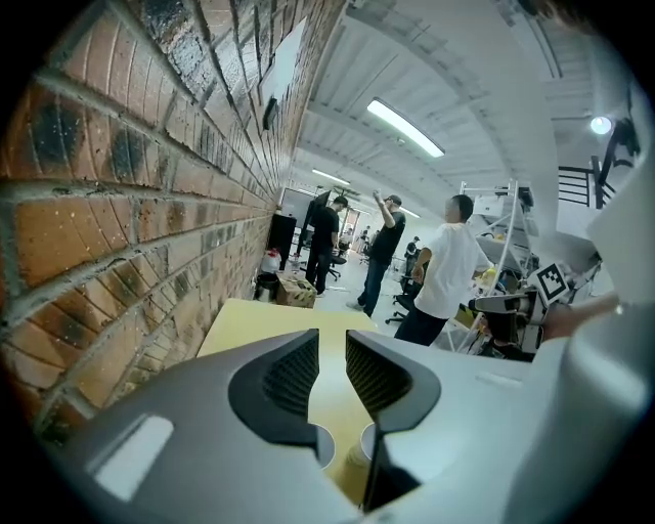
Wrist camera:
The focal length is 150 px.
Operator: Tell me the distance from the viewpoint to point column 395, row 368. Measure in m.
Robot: It's about 0.064 m away.
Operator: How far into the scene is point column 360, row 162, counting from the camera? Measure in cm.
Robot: It's 354.8 cm away.
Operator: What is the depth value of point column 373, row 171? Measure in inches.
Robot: I'd say 151.4 in.
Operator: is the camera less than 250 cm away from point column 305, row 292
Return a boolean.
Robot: true
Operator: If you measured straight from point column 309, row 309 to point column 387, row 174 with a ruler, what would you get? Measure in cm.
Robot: Roughly 426.6 cm in a straight line.
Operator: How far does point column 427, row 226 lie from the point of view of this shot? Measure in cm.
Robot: It's about 462.2 cm away.
